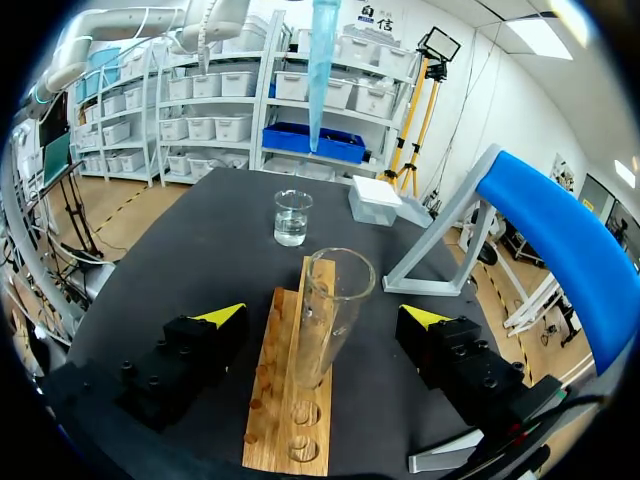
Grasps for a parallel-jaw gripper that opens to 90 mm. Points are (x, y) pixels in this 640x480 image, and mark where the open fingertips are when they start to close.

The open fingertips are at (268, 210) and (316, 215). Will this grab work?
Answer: Yes

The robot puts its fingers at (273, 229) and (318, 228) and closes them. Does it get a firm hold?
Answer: No

